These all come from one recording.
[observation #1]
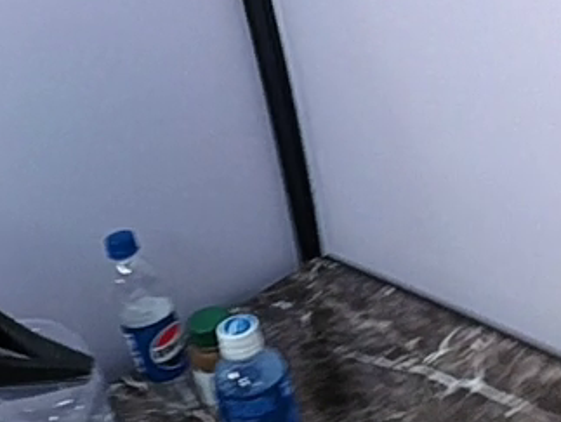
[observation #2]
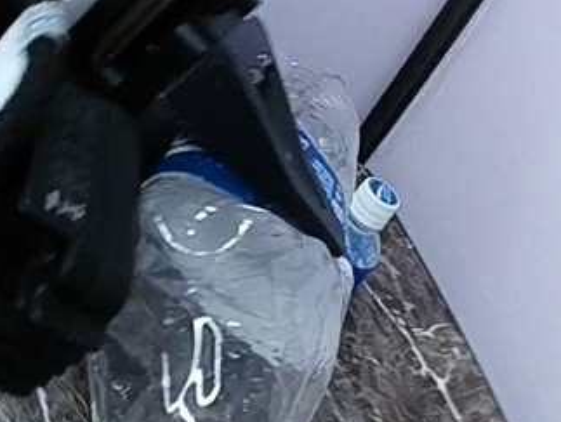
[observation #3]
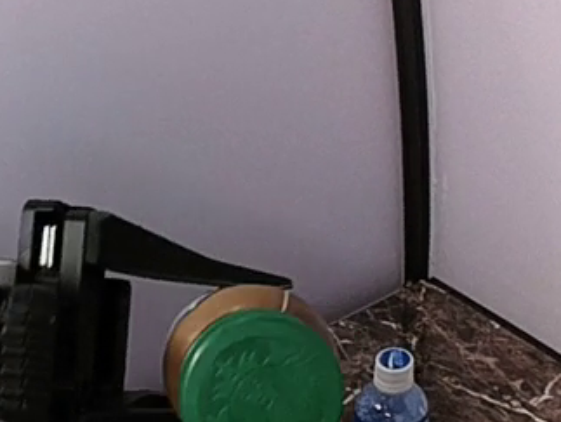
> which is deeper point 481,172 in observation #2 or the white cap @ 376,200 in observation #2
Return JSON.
{"estimate": "point 481,172 in observation #2"}
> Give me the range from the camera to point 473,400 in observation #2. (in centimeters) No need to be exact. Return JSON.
{"estimate_cm": 64}
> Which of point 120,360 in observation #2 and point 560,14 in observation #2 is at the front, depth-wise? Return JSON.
{"estimate": "point 120,360 in observation #2"}
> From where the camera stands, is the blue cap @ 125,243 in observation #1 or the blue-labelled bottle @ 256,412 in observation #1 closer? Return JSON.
{"estimate": "blue-labelled bottle"}
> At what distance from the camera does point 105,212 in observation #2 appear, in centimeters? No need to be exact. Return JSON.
{"estimate_cm": 8}
